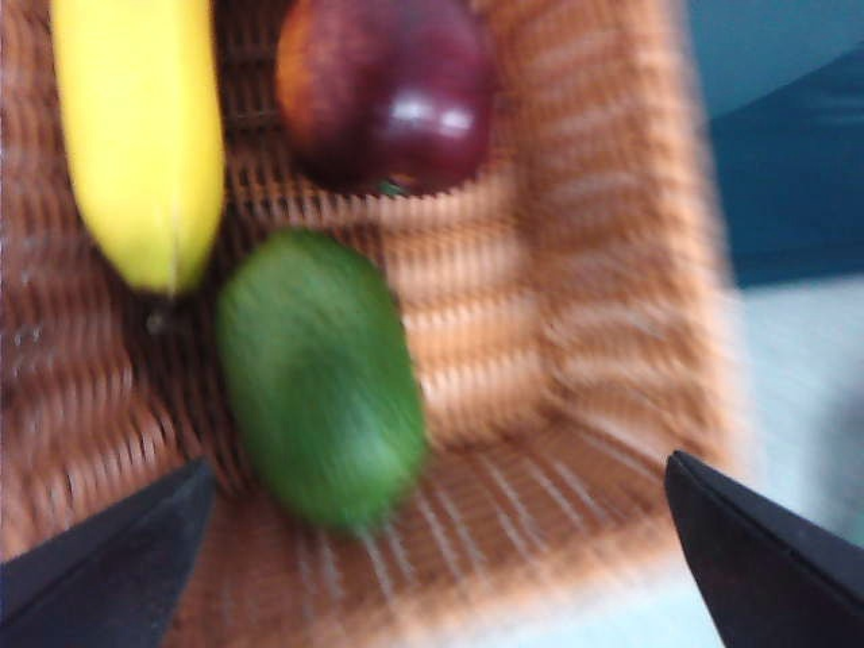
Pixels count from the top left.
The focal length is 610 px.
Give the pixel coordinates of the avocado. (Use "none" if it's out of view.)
(319, 378)

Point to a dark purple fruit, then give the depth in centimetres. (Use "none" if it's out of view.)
(392, 88), 15.2 centimetres

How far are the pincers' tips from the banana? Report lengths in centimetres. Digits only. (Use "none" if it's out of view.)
11.2

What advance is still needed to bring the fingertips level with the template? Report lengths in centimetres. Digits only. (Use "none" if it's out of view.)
none

